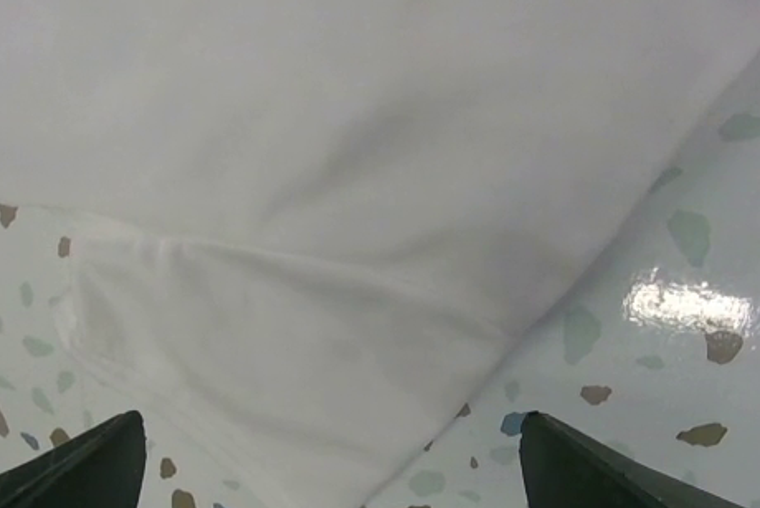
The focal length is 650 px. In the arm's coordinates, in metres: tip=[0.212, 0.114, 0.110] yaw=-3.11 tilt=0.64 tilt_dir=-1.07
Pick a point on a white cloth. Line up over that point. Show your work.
White cloth: pixel (362, 148)
Where the gripper would land: (422, 313)
Offset right in the image ≈ -0.022 m
Offset up in the image ≈ 0.059 m
Image right, in the arm's axes = (cos(yaw), sin(yaw)) = (cos(-3.11), sin(-3.11)) = (-1.000, -0.032)
Image up, in the arm's axes = (-sin(yaw), cos(yaw)) = (0.032, -1.000)
Move = offset right × image right + offset up × image up = -0.022 × (-1.000, -0.032) + 0.059 × (0.032, -1.000) = (0.024, -0.058) m
Goal = tip + move = (0.212, 0.114) + (0.024, -0.058) = (0.236, 0.056) m
Length of the move = √(0.024² + (-0.058)²) = 0.063 m
Already lined up (within 0.02 m)? 0.063 ≥ 0.02, so no
